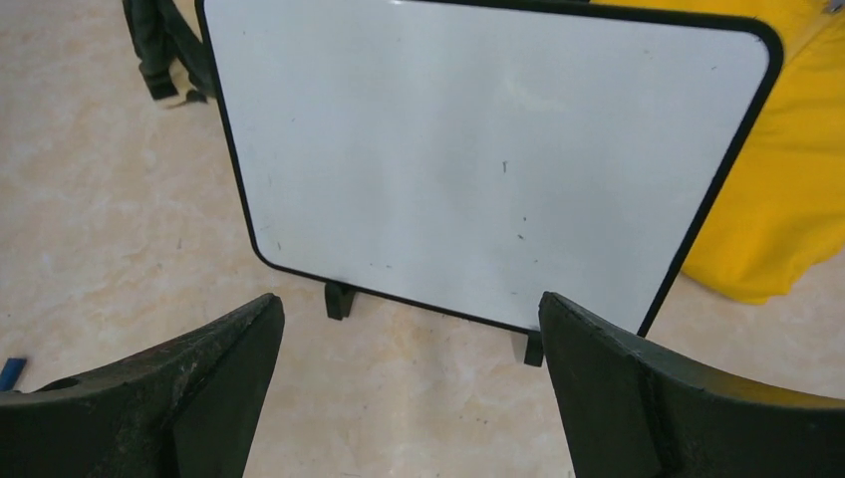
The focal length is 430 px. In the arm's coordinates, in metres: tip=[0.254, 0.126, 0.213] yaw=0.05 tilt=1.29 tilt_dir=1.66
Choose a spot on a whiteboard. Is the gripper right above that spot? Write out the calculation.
Whiteboard: pixel (485, 149)
Going straight down, the gripper lands at: (450, 373)
Error right in the image ≈ 0.032 m
Error up in the image ≈ 0.104 m
Image right, in the arm's axes = (cos(yaw), sin(yaw)) = (cos(0.05), sin(0.05)) = (0.999, 0.050)
Image up, in the arm's axes = (-sin(yaw), cos(yaw)) = (-0.050, 0.999)
Move = error right × image right + error up × image up = 0.032 × (0.999, 0.050) + 0.104 × (-0.050, 0.999) = (0.027, 0.105) m
New position = tip + move = (0.254, 0.126) + (0.027, 0.105) = (0.281, 0.231) m
Length of the move = √(0.027² + 0.105²) = 0.108 m
Lined up (within 0.02 m)? 0.108 ≥ 0.02, so no
